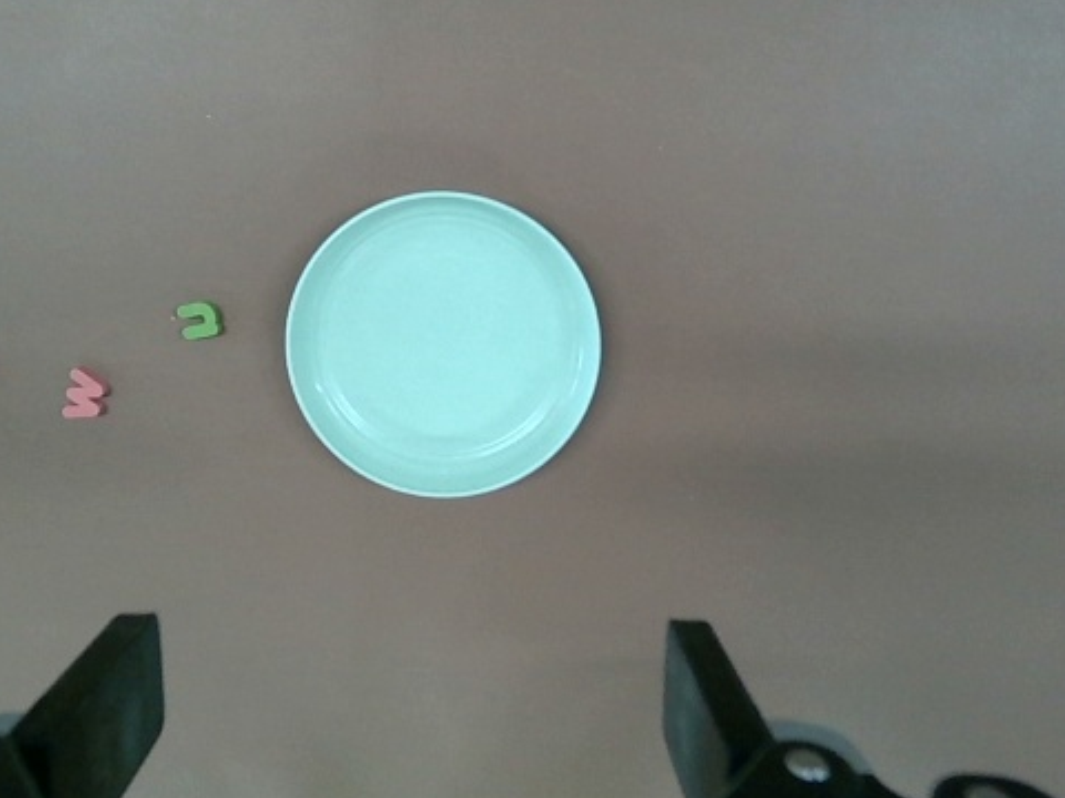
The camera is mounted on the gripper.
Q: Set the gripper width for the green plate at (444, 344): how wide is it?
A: 200 mm
